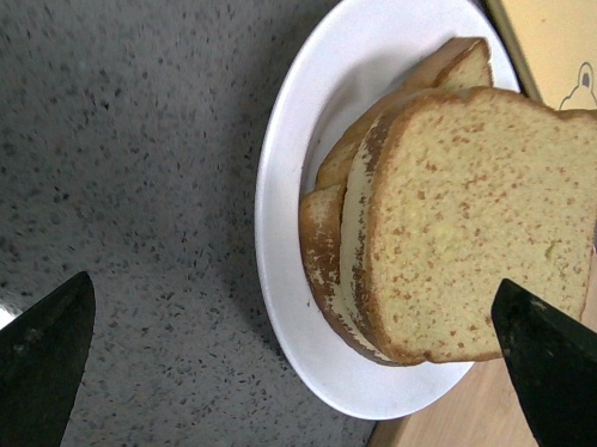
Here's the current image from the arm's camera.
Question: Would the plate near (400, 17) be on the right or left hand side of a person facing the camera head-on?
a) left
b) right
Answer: a

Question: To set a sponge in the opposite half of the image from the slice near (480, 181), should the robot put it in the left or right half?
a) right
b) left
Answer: b

